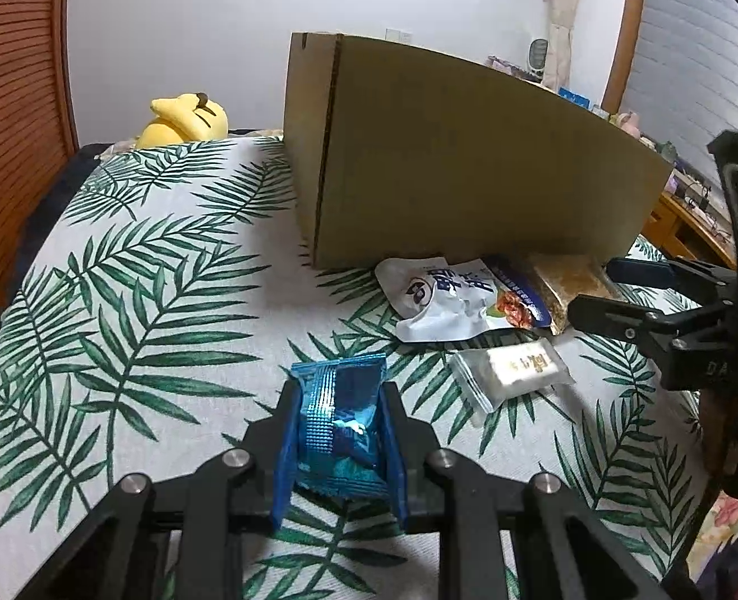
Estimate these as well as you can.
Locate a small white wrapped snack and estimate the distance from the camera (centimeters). (513,372), 14 centimeters
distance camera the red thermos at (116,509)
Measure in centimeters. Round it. not visible
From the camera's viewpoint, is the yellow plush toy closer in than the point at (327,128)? no
